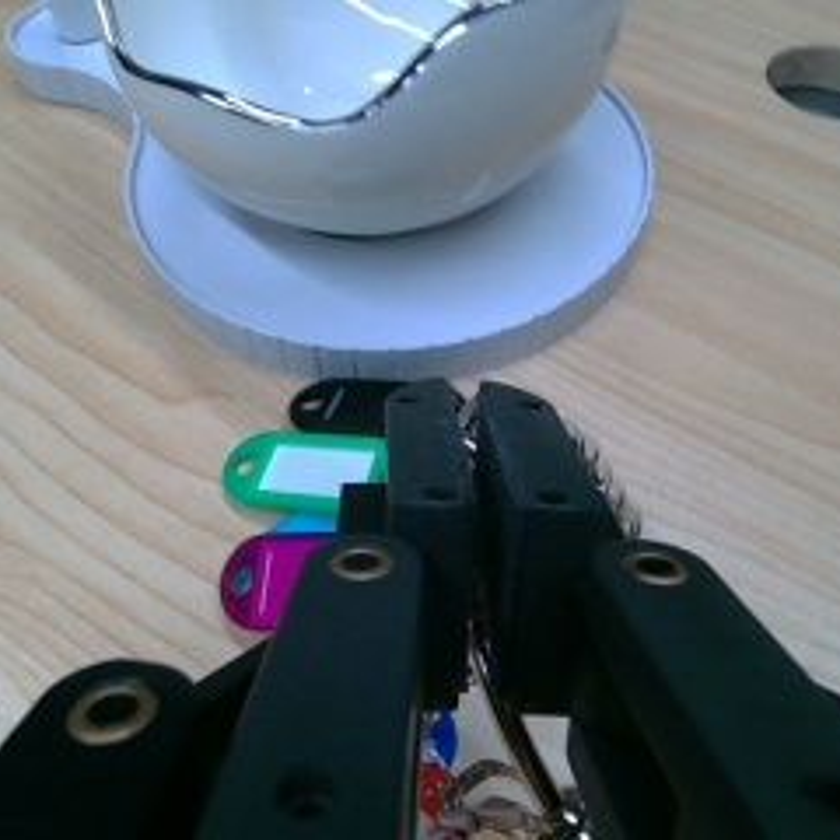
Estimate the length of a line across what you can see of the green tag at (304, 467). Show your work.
Actual size ≈ 1.8 cm
Opposite edges: (302, 507), (306, 434)
Size in pixels = √((306 − 302)² + (507 − 434)²) = 73 px
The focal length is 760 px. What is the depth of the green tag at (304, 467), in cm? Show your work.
Depth = focal length × actual size / size in pixels = 760 × 1.8 / 73 = 18.7 cm
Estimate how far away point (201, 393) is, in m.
0.212
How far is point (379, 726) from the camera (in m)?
0.053
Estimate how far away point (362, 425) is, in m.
0.197
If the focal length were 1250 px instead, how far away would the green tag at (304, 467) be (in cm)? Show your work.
Depth = focal length × actual size / size in pixels = 1250 × 1.8 / 73 = 30.8 cm
